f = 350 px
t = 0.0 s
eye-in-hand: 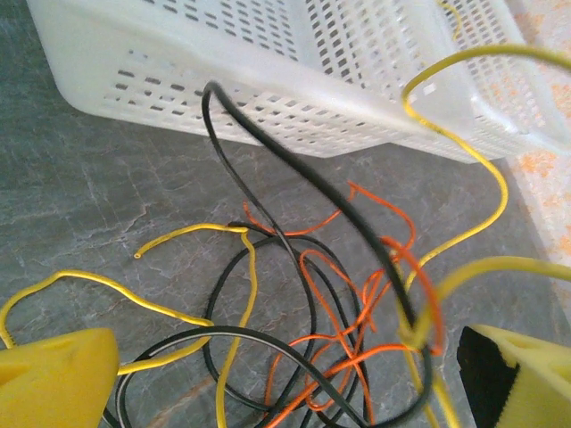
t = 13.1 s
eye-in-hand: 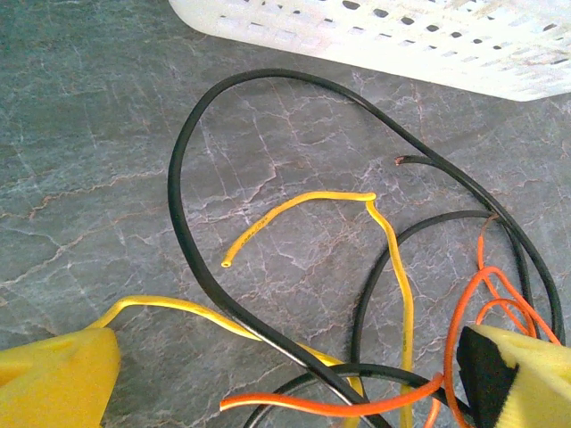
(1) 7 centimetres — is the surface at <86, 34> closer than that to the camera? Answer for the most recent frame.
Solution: no
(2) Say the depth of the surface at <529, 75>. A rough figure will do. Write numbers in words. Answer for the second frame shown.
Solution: fifteen centimetres
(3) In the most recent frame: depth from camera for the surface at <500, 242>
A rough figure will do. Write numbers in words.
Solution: seventeen centimetres
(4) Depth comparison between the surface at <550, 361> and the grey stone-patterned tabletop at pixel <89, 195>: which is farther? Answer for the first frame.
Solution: the grey stone-patterned tabletop at pixel <89, 195>
